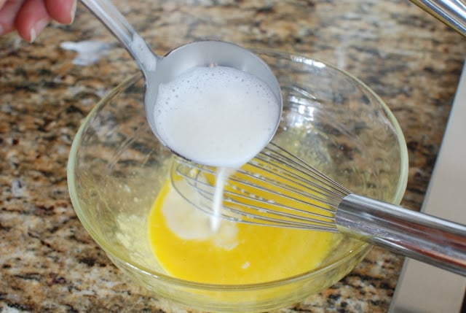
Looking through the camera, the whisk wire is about 62.0 centimeters away.
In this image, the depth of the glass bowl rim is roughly 48.6 centimeters.
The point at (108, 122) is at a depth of 63.6 centimeters.
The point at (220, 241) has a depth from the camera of 58.8 centimeters.
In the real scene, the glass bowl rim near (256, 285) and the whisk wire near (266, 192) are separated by 14.3 centimeters, point to point.
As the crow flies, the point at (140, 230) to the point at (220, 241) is 6.0 centimeters.
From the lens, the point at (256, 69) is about 60.1 centimeters away.
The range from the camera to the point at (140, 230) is 60.2 centimeters.
